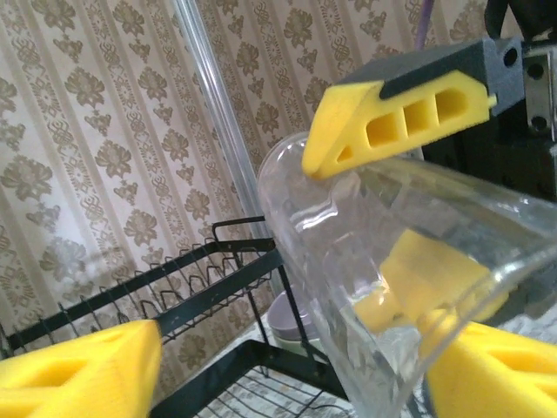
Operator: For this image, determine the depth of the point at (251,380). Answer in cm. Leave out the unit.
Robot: 56.5
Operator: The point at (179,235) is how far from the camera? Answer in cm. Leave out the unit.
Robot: 70.6
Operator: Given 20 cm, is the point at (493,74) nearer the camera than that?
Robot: yes
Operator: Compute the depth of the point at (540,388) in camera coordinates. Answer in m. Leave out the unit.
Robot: 0.057
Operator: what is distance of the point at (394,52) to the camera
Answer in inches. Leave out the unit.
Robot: 22.4
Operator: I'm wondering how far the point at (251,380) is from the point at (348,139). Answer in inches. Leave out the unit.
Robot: 21.8
